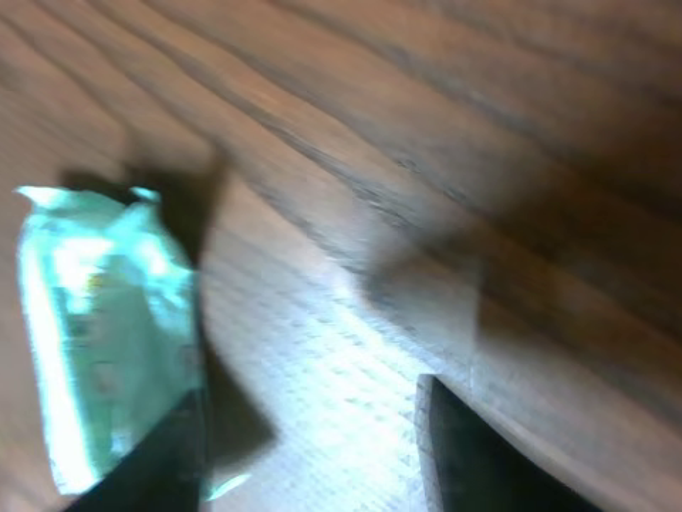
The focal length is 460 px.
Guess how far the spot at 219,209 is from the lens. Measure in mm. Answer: The camera is 135 mm from the spot at 219,209.
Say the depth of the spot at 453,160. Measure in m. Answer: Looks like 0.10 m.
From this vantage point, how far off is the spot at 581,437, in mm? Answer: Estimated at 106 mm.
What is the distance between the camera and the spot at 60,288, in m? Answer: It's roughly 0.13 m from the lens.
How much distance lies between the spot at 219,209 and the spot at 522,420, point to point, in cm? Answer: About 10 cm, straight-line.
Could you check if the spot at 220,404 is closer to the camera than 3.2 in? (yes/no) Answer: No
